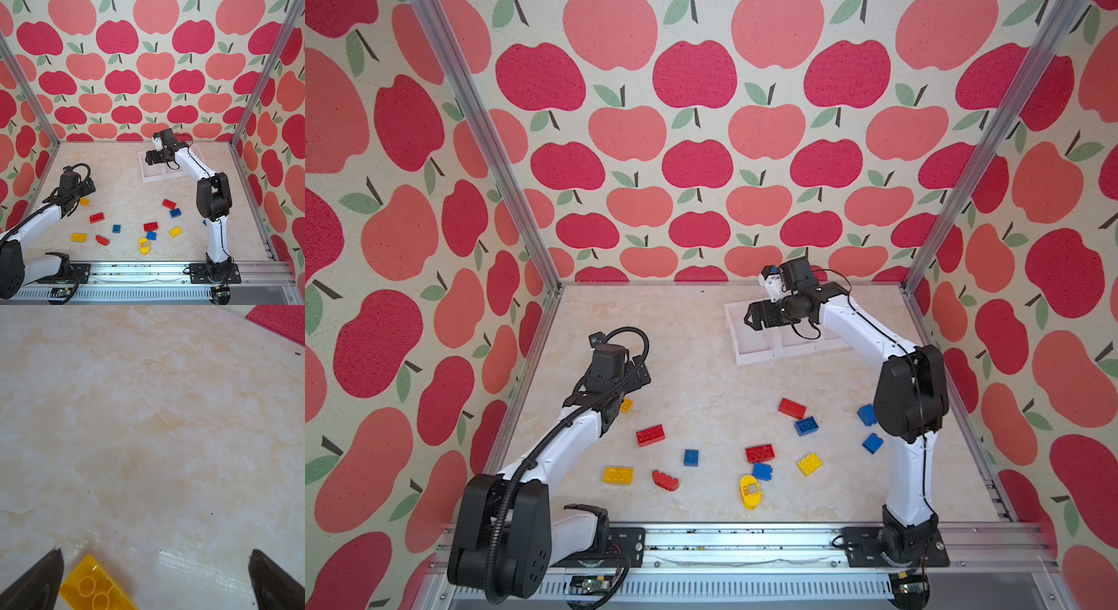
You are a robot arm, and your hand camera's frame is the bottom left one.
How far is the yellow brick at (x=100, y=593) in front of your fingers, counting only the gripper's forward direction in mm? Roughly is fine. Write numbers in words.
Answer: Twenty-nine millimetres.
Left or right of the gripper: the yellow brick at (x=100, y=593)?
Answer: Left.
